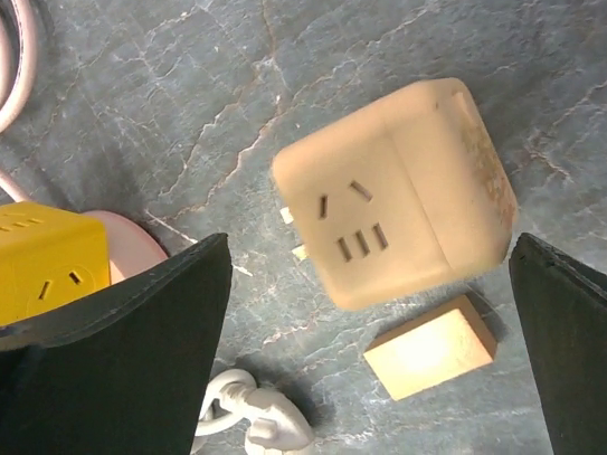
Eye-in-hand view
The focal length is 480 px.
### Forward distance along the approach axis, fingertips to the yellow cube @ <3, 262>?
0.4in

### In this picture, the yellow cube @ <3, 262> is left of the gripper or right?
left

